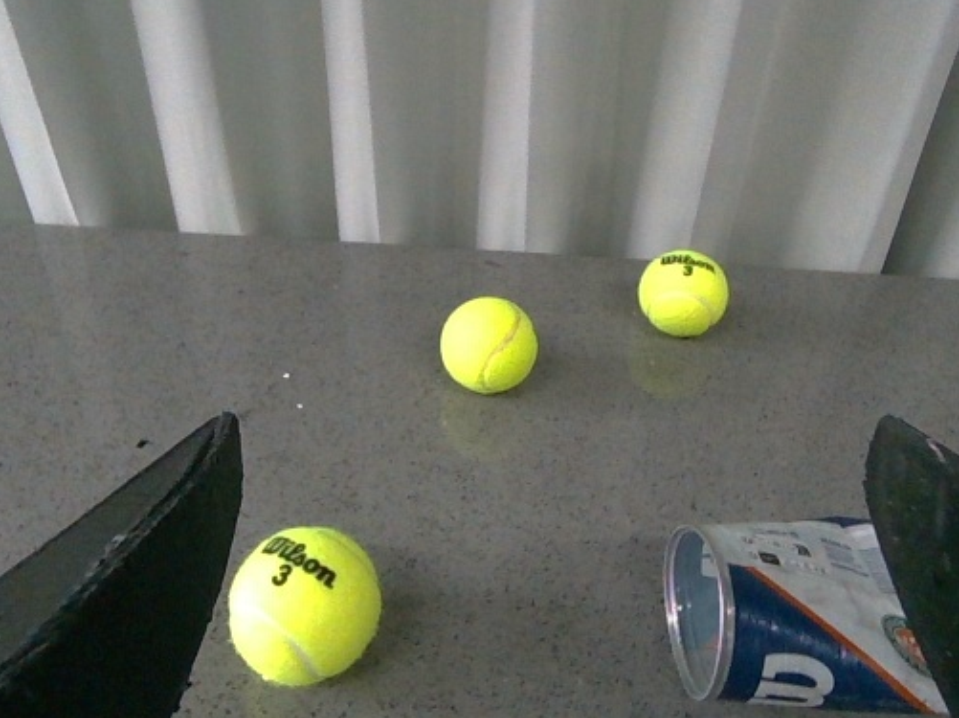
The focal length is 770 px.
alignment offset from the gripper axis to the can: 11.4 cm to the right, then 19.7 cm down
forward reach from fingertips to the can: 12.3 cm
